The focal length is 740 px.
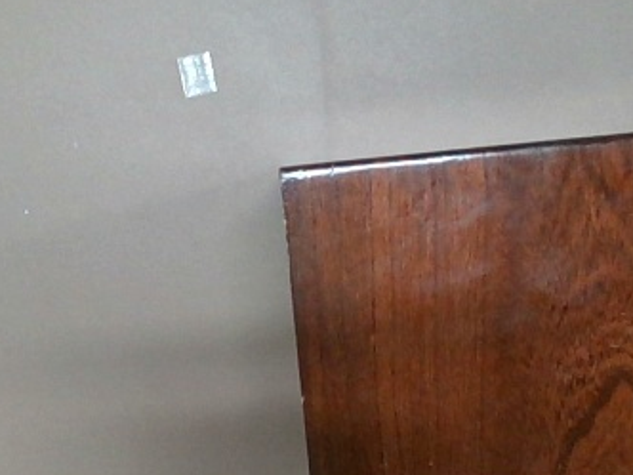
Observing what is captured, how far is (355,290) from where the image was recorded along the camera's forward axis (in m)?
0.354

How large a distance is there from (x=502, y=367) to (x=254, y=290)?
247 millimetres

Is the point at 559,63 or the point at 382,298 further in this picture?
the point at 559,63

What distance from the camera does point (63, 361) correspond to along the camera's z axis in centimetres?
56.4

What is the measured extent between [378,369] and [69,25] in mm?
356

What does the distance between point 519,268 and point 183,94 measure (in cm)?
30.0

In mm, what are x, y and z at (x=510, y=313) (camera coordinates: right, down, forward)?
(92, 37, 358)

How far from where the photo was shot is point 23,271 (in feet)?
1.828

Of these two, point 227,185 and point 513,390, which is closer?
point 513,390

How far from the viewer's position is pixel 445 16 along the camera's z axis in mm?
552

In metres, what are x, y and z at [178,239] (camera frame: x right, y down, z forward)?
(-0.106, 0.002, 0.559)

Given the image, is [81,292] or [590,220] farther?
[81,292]

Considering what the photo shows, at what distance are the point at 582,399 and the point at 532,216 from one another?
9.4 cm

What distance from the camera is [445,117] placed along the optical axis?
0.558 m

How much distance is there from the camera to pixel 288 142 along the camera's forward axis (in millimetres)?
556

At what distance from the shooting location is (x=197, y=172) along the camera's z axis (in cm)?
55.6

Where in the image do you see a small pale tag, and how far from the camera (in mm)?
[195,75], 549 mm

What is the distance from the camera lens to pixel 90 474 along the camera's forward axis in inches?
22.53
